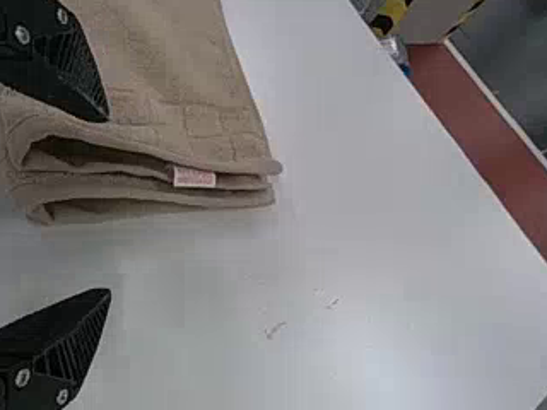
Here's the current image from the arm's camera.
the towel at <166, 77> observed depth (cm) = 27.8
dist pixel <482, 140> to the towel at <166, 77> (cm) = 244.6
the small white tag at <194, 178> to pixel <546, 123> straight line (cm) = 337.2
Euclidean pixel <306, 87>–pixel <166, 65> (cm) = 14.6
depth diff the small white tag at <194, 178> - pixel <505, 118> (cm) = -235.9
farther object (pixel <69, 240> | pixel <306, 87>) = pixel <306, 87>
